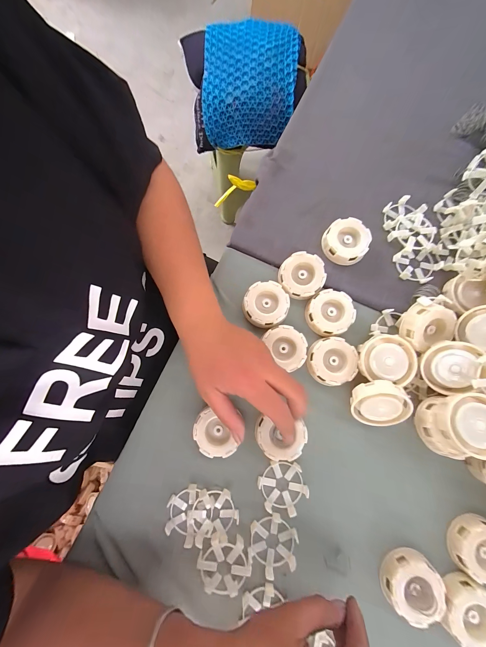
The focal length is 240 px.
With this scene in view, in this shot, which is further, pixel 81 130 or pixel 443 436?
pixel 443 436

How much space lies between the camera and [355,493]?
0.307 metres

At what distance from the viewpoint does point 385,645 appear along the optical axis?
1.042ft

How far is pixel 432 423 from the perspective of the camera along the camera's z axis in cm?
26.8

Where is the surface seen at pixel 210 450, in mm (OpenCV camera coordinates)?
(-40, 153, 292)

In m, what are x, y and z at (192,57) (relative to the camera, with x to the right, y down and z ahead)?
(-0.139, -0.737, 0.668)

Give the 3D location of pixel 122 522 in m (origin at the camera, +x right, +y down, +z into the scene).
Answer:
(-0.147, 0.242, 0.294)

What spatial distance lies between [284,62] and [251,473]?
0.906 meters

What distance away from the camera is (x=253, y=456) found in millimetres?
310

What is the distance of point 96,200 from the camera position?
20.2 cm

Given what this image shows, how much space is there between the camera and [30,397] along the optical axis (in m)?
0.191

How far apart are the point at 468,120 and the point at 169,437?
0.626 metres

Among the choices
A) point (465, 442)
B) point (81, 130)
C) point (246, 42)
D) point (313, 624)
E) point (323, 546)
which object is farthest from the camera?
point (246, 42)

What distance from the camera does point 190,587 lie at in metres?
0.281

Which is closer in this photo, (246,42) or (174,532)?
(174,532)

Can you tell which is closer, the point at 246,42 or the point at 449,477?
the point at 449,477

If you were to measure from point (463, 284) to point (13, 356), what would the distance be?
480 mm

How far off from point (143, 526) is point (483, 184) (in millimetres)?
599

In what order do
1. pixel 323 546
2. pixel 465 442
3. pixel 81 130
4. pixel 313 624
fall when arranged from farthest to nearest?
pixel 323 546, pixel 465 442, pixel 313 624, pixel 81 130

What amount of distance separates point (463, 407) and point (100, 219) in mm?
403

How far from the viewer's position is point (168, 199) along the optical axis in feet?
0.934

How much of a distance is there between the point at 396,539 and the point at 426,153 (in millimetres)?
568

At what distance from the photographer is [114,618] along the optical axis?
0.229 metres
